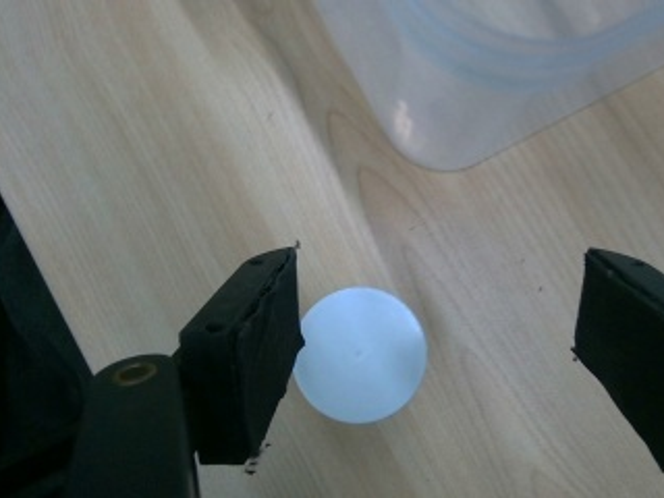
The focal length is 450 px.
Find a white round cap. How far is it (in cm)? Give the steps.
Pixel: (362, 357)
Edge pixels: (352, 423), (372, 289)
Size in the image = √((372 − 352)² + (423 − 289)²) = 135 px
Physical size ≈ 4.0 cm
Distance = focal length × physical size ÷ size in the image = 450 × 4.0 ÷ 135 = 13.3 cm
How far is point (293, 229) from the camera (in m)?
0.189
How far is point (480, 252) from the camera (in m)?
0.195
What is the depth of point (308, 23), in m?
0.200
